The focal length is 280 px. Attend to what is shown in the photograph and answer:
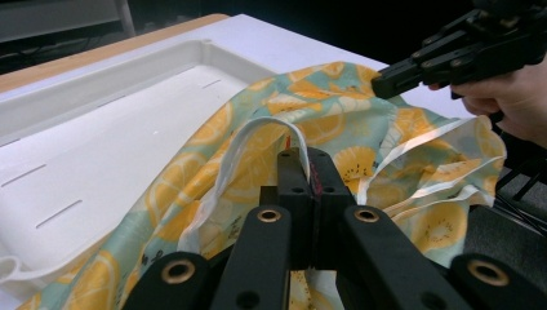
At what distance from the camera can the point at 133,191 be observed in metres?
0.256

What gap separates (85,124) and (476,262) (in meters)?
0.363

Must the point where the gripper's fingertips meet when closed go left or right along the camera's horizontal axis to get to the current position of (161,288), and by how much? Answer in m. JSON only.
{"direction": "left", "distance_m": 0.031}

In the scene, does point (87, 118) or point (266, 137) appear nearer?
point (266, 137)

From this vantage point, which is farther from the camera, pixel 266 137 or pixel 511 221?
pixel 511 221

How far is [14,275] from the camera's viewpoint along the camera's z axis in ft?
0.567

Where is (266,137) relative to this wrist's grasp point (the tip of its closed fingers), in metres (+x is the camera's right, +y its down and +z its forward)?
(-0.013, -0.015, 0.006)

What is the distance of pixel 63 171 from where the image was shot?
26.3 centimetres

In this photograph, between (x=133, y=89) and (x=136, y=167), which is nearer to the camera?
(x=136, y=167)

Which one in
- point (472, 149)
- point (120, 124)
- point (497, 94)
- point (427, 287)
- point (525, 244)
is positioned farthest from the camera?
point (525, 244)

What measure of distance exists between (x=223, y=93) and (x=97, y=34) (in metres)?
1.634

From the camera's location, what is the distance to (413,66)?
0.816ft

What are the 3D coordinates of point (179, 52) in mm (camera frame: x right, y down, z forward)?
(-137, -151, 409)

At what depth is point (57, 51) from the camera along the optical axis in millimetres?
1547

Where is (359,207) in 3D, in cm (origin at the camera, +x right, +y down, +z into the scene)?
(2.3, 1.4, 7.4)

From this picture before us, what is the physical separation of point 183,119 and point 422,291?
12.82 inches

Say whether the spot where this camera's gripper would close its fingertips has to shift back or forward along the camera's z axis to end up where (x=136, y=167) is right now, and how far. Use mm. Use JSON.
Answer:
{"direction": "forward", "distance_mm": 163}

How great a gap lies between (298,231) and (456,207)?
132mm

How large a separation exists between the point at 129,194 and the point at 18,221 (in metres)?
0.082

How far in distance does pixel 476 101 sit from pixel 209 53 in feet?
1.134

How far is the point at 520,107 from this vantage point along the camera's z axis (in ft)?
0.816

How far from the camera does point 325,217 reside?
0.257ft

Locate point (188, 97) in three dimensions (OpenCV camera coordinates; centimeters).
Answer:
(-11.2, -7.7, 37.1)

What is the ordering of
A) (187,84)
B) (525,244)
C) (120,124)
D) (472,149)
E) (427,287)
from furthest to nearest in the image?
(525,244)
(187,84)
(120,124)
(472,149)
(427,287)

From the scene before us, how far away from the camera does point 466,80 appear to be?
236mm

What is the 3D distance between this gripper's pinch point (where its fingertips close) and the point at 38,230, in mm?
229

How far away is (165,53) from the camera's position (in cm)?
39.1
